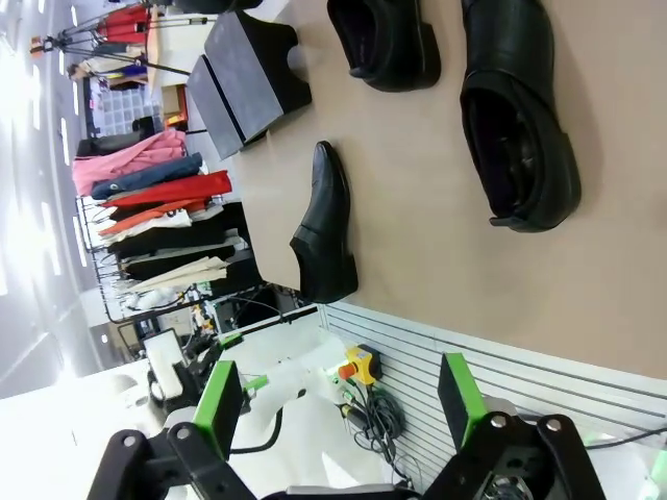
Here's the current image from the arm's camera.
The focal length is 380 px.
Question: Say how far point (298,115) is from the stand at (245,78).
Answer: Straight-line distance, point (298,115) to the stand at (245,78): 12.5 cm.

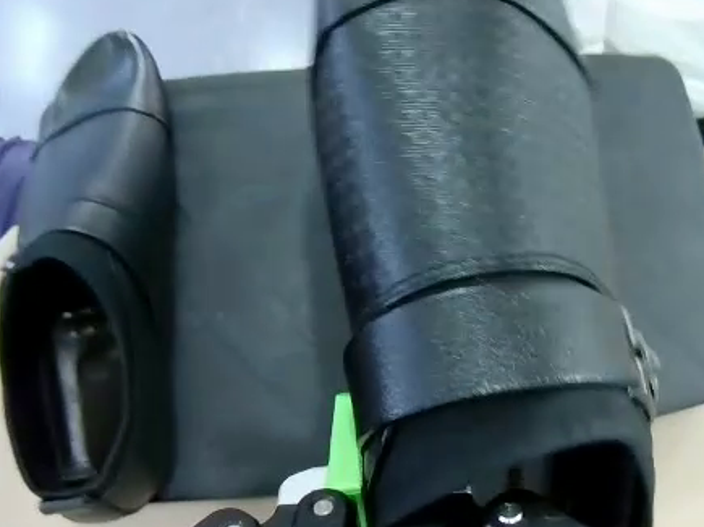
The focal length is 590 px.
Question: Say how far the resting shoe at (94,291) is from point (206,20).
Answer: Straight-line distance, the resting shoe at (94,291) to point (206,20): 178.9 cm.

